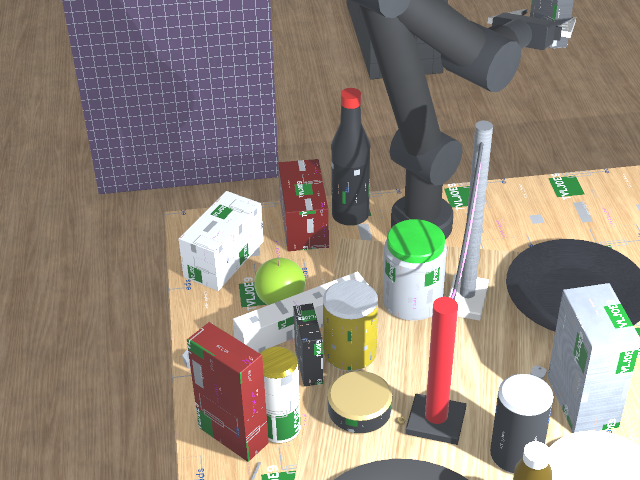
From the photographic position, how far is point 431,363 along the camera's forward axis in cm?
137.5

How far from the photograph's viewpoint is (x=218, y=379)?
1.350 meters

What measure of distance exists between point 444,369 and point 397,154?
404 mm

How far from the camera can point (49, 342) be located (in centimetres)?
262.4

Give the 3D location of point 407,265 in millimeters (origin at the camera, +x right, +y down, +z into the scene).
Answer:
(121, 35, 1531)

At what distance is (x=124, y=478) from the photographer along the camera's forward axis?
7.627 ft

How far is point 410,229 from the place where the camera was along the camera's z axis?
1.561 meters

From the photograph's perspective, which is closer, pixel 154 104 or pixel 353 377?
pixel 353 377

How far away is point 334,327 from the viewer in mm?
1481

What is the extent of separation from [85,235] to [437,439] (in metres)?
1.688

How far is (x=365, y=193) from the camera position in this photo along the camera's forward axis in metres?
1.736

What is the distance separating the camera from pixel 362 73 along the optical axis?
347.7 centimetres

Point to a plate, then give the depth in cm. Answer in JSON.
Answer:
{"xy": [569, 269], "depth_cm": 167.4}

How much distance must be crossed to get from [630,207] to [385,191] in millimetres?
396

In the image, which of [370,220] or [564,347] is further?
[370,220]

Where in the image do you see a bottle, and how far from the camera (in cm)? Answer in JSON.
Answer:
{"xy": [350, 163], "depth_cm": 168.4}

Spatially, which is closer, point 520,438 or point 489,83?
point 520,438

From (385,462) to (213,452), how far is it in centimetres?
22.3

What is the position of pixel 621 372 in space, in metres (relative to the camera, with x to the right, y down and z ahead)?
(0.374, 0.164, 1.375)
